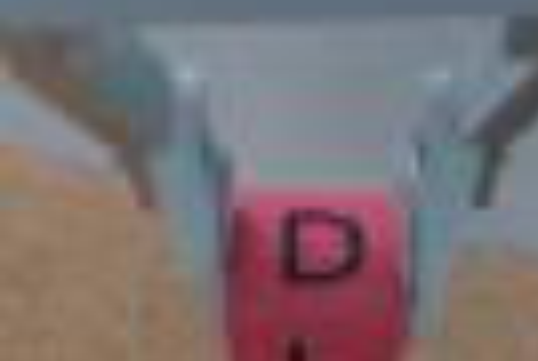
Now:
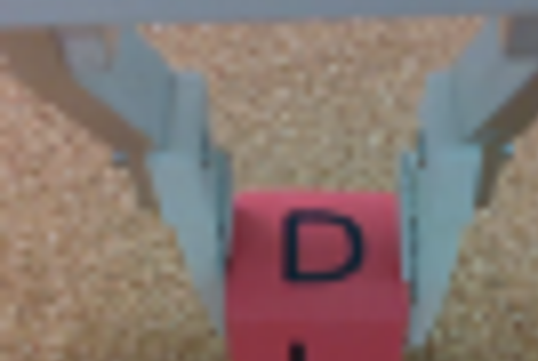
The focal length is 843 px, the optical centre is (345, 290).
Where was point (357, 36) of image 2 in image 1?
hidden
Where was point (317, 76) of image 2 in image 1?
hidden
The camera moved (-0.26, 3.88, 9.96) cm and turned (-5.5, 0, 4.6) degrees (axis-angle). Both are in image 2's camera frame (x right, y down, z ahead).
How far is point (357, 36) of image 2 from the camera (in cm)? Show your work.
Same point in image 1: hidden, so can't triangulate
Depth by eye ≈ 30.0 cm
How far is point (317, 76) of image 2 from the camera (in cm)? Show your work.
Same point in image 1: hidden, so can't triangulate
Depth by eye ≈ 28.4 cm
